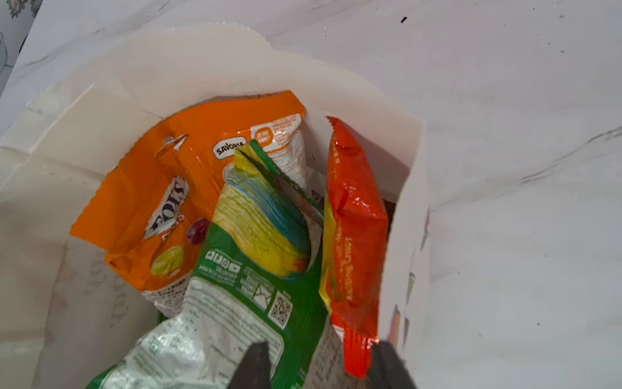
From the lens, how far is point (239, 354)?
143mm

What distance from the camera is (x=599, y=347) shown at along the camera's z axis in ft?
0.99

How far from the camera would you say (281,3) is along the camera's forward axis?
0.47 meters

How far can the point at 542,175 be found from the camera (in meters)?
0.34

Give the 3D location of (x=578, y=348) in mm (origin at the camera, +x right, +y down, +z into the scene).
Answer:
(204, 108, 306)

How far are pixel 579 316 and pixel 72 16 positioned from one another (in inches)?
29.29

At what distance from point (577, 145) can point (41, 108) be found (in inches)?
15.16

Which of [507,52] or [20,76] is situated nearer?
[507,52]

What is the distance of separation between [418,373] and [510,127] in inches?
8.57

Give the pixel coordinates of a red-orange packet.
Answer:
(354, 234)

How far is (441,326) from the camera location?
1.111 feet

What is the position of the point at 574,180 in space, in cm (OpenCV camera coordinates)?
(22.5, -1.3, 32.6)

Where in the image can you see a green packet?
(255,270)

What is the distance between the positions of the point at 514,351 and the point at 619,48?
0.27 metres

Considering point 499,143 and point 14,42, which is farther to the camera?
point 14,42

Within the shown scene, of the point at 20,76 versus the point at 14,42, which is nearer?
the point at 20,76

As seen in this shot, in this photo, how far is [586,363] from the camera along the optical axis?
0.30 meters

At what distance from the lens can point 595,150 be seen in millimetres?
325

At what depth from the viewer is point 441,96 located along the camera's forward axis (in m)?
0.38
